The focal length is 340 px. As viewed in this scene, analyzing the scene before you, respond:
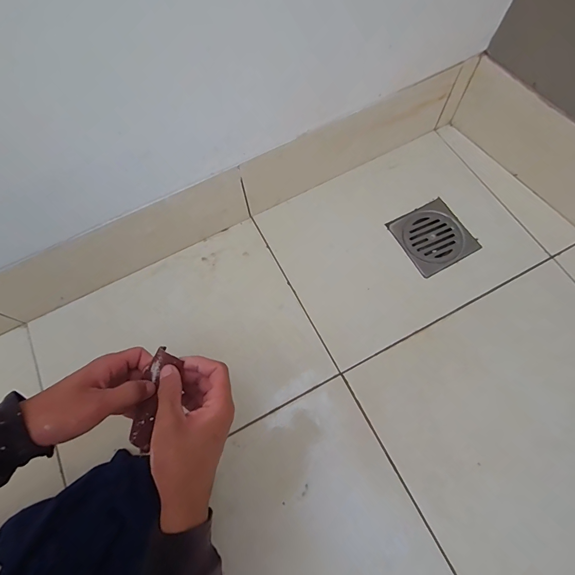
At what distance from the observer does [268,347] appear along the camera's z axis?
518 mm

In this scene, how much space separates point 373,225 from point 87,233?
0.439 m

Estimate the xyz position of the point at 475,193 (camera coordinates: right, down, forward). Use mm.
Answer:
(341, -171, 608)

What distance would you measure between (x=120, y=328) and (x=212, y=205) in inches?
9.62

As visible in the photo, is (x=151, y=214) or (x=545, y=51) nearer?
(x=151, y=214)

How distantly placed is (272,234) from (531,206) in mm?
459

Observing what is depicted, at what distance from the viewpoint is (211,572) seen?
28.1 centimetres

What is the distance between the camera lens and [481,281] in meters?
0.540

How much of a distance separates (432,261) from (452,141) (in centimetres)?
26.4

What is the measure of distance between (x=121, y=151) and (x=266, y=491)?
1.516 ft

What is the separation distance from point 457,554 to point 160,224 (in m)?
0.597

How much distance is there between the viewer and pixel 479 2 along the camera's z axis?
436mm

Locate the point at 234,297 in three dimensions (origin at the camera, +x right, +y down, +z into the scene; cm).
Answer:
(-8.6, 1.6, 54.9)

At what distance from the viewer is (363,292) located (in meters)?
0.549

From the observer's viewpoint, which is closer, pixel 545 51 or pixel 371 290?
pixel 371 290

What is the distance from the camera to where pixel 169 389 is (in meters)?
0.327

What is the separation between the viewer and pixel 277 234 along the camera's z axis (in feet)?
1.906

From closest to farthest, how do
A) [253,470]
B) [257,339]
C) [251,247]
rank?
[253,470] < [257,339] < [251,247]

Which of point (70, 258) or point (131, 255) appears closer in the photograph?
point (70, 258)

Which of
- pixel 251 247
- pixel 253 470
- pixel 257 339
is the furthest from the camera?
pixel 251 247

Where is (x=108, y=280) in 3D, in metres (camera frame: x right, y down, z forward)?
(-0.292, -0.012, 0.549)

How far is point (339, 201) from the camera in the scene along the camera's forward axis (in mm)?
594

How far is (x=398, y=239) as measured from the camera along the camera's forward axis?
0.579m
